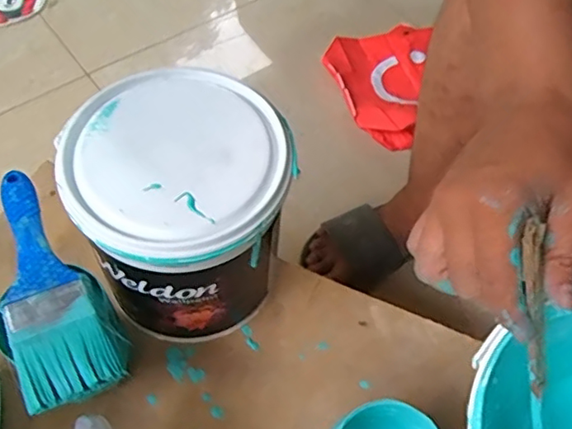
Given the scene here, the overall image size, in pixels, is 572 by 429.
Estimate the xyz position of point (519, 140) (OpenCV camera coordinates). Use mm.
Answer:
(121, -38, 301)

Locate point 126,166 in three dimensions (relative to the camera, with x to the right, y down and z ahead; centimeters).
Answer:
(-11.9, -3.6, 42.5)

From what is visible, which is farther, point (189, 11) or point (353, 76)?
point (189, 11)

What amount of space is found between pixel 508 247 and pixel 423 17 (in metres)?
1.016

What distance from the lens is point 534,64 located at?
318mm

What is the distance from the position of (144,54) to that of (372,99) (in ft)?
1.385

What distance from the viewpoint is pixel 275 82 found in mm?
1020

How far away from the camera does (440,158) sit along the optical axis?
69.6 centimetres

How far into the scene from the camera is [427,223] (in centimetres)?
33.7

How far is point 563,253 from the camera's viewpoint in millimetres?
298

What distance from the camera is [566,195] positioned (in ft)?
0.948

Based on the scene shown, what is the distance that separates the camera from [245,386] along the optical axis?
528 mm

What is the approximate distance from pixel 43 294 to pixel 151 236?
0.103 meters

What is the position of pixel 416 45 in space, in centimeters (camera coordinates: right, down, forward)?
(23.5, -30.4, 103.6)

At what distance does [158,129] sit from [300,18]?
735 millimetres

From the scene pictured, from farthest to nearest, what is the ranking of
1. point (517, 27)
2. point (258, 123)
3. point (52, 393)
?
point (258, 123)
point (52, 393)
point (517, 27)

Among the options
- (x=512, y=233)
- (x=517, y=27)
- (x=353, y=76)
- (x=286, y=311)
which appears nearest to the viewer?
(x=512, y=233)

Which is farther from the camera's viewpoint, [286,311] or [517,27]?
[286,311]

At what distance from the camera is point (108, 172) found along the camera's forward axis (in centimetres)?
42.1

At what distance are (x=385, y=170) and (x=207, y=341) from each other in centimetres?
49.9

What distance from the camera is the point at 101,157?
42.9 centimetres

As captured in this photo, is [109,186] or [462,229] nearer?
[462,229]

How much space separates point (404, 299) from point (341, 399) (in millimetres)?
297
